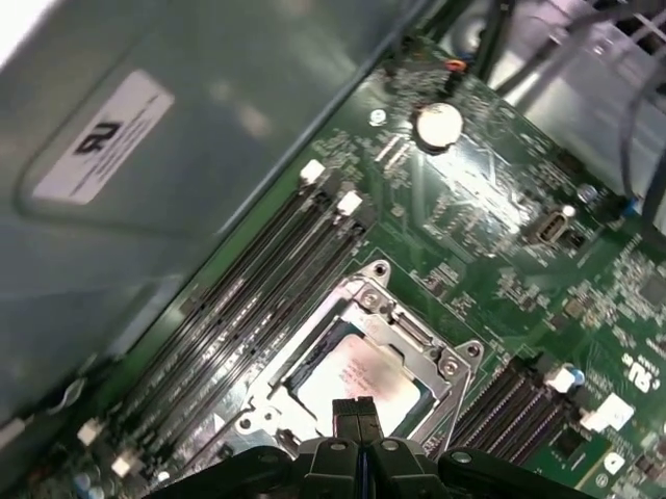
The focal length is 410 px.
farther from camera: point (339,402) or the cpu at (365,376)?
the cpu at (365,376)
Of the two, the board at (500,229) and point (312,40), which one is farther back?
the board at (500,229)
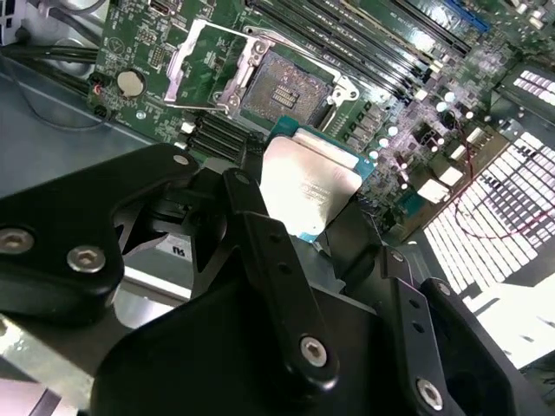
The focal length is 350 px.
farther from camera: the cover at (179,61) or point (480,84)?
point (480,84)
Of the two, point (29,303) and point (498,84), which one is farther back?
point (498,84)
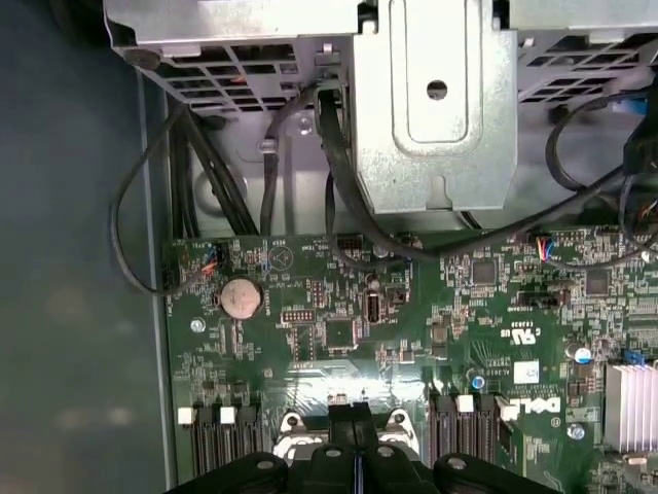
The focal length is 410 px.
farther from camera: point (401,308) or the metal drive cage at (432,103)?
point (401,308)
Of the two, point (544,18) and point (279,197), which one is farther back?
point (279,197)
